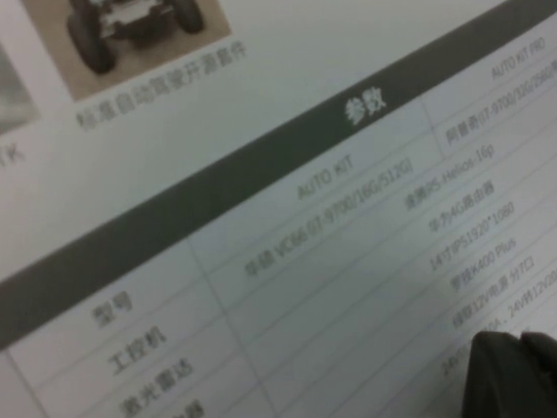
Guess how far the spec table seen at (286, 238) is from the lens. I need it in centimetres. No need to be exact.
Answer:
Around 11 centimetres.
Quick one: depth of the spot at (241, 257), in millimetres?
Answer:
It's 104 millimetres away.
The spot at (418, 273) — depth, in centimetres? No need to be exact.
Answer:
Roughly 12 centimetres.
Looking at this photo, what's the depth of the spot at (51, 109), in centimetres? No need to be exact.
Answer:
Maybe 9 centimetres.
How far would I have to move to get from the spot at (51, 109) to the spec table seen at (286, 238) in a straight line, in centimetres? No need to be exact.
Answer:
I get 4 centimetres.
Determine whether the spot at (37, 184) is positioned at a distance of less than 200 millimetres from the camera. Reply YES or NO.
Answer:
YES
